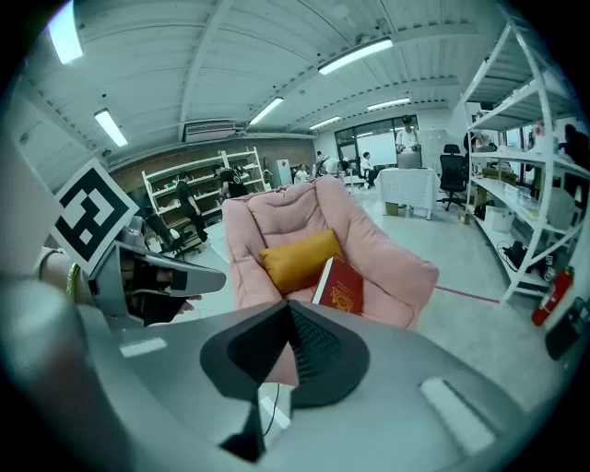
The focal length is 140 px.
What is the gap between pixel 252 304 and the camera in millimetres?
365

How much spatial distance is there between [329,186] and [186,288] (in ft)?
2.398

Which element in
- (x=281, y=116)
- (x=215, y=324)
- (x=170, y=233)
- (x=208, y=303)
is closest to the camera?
(x=215, y=324)

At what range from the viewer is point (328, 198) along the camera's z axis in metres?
0.696

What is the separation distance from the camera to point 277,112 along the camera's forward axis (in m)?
3.344

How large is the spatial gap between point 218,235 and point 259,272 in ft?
5.217

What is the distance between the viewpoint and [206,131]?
106.13 inches

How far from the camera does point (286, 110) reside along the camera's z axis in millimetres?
3329

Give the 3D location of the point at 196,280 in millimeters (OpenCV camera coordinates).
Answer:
(-95, 47, 117)

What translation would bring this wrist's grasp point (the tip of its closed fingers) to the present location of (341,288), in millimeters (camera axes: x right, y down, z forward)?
(167, 129, 323)

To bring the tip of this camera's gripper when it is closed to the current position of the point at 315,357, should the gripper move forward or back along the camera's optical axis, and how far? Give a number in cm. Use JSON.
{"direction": "back", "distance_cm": 3.8}

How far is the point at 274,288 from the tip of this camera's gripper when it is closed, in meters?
0.401

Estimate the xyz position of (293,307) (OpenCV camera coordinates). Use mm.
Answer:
(0, 53, 93)

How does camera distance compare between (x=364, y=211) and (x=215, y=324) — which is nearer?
(x=215, y=324)

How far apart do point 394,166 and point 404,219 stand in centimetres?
379.8

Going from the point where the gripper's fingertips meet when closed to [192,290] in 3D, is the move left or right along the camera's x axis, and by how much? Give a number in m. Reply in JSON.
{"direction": "left", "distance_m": 0.091}

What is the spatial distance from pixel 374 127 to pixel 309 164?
10.129ft

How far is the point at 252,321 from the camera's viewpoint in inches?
2.87

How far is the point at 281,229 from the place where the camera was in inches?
26.75

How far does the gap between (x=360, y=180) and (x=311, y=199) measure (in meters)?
5.018

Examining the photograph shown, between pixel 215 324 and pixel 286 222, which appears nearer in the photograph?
pixel 215 324

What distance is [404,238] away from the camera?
1.461 m

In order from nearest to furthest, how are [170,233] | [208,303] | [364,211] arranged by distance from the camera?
1. [364,211]
2. [208,303]
3. [170,233]

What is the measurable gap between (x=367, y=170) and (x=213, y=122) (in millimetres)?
4888

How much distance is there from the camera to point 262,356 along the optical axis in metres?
0.072

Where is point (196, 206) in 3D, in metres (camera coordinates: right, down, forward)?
(-2.293, -0.646, 2.898)

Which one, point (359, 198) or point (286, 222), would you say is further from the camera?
point (359, 198)
